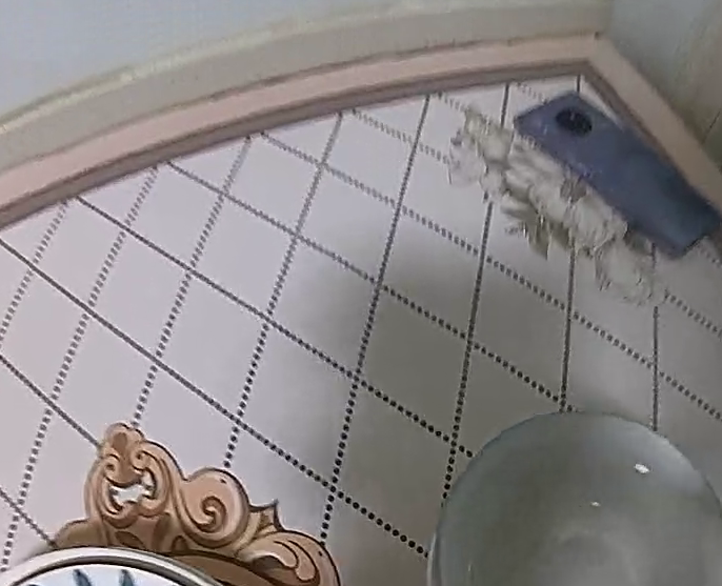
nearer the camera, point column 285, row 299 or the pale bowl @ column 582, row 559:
pale bowl @ column 582, row 559
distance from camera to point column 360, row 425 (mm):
349
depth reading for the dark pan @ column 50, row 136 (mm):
Not in frame
